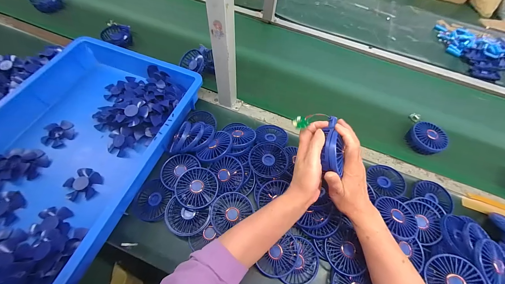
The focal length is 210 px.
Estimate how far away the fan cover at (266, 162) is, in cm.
49.9
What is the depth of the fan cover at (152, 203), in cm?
48.3
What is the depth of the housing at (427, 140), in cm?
58.1
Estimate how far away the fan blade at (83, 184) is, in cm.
47.8
